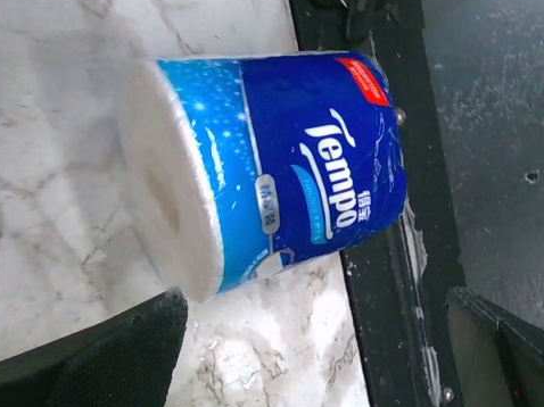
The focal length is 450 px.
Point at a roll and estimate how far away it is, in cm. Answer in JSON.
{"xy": [264, 160], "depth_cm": 17.8}
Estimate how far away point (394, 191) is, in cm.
22.6
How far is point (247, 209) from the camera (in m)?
0.175
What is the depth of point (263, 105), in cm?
18.1
